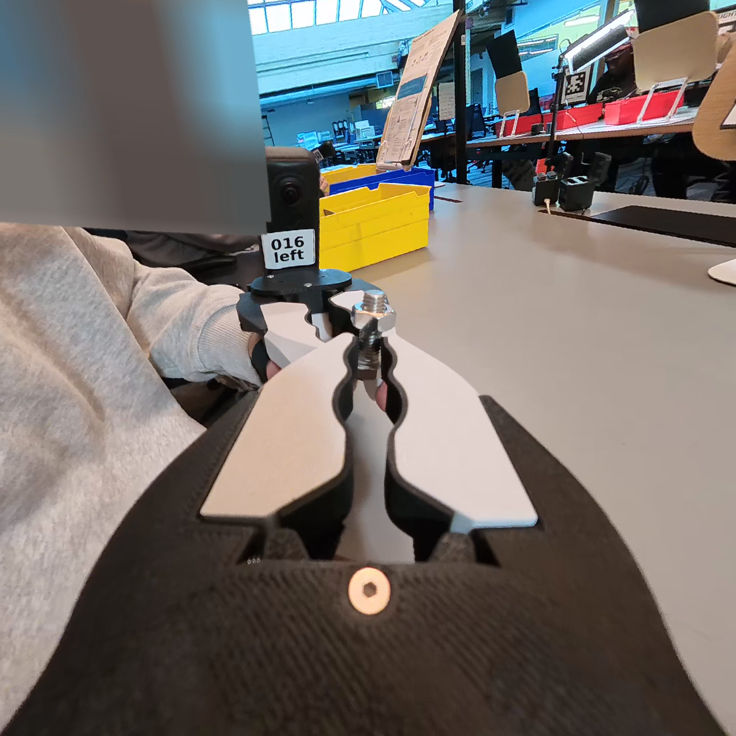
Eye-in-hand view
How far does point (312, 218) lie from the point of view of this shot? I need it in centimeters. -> ~24 cm
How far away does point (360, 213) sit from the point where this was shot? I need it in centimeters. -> ~54 cm
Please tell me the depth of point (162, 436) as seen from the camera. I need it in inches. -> ~11 in
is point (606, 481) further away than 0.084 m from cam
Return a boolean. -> True
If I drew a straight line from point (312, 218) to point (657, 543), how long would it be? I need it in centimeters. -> ~28 cm
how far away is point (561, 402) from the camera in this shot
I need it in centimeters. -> ~27 cm
